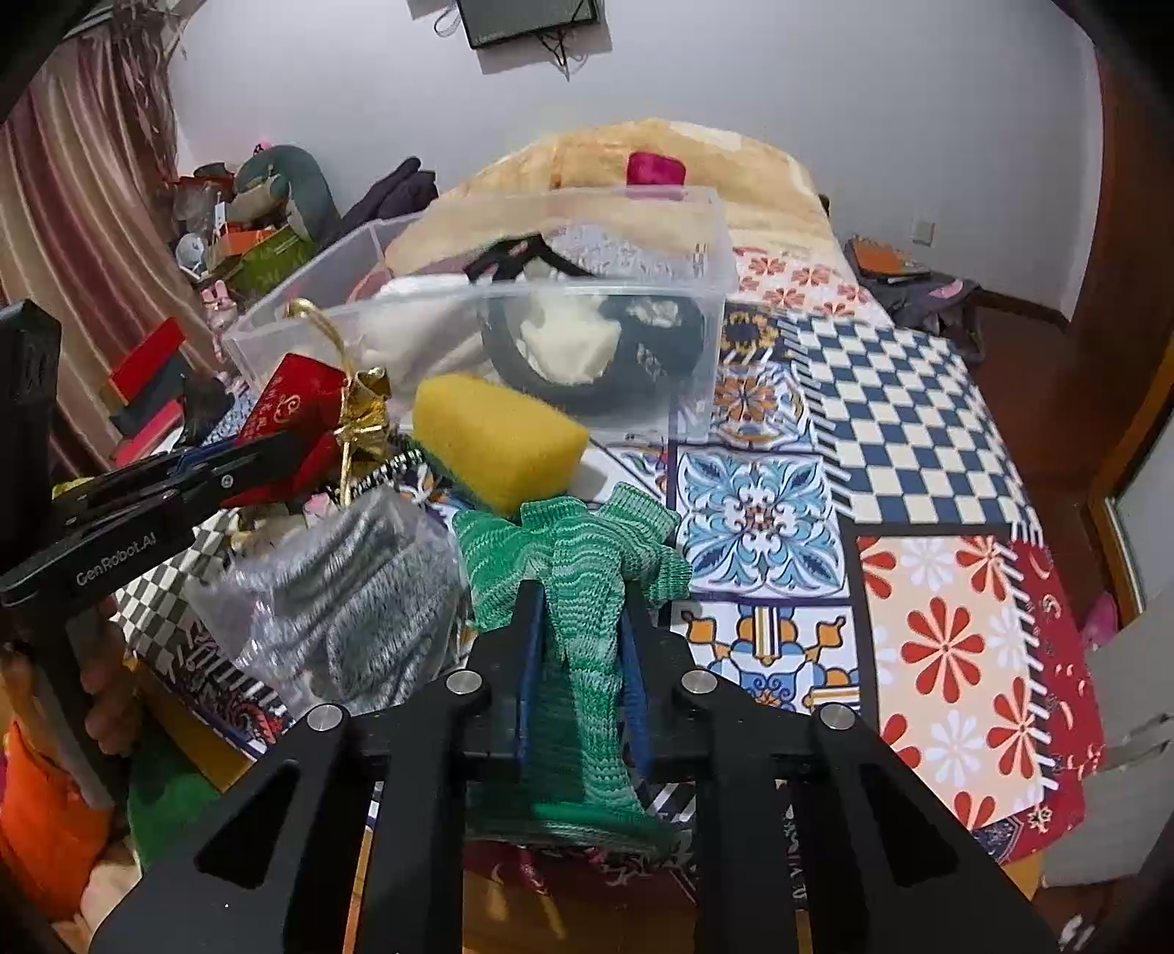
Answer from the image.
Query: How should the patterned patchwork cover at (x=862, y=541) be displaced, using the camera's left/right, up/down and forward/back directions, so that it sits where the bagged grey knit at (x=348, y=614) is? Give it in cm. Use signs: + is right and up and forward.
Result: (-16.4, -1.1, -4.6)
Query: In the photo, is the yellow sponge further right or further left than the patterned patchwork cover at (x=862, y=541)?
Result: left
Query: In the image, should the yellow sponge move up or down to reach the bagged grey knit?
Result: down
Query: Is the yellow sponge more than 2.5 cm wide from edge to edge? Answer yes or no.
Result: yes
